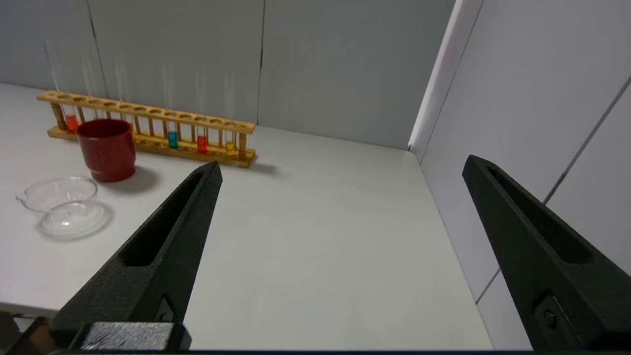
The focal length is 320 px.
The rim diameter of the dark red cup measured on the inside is 7.4 cm.
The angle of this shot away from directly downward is 59 deg.
